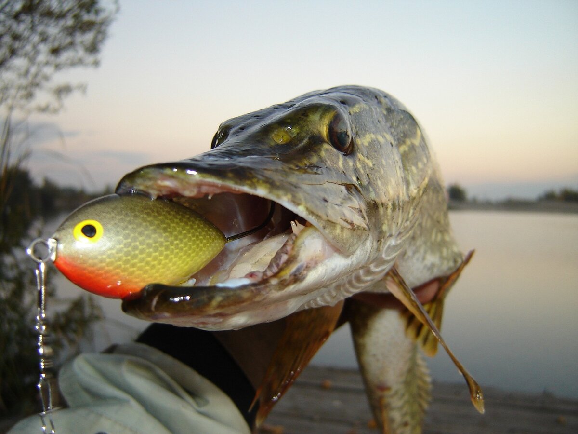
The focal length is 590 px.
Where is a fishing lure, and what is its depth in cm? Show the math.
Position in the image: (132, 245)
Endpoints: (54, 250), (226, 237)
Span in the image = √((226 − 54)² + (250 − 237)²) = 172 px
Real span ≈ 6.6 cm
Depth = focal length × real span / span in the image = 590 × 6.6 / 172 = 22.6 cm
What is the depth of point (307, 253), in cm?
23.3
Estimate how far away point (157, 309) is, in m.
0.212
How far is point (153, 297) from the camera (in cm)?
21.3
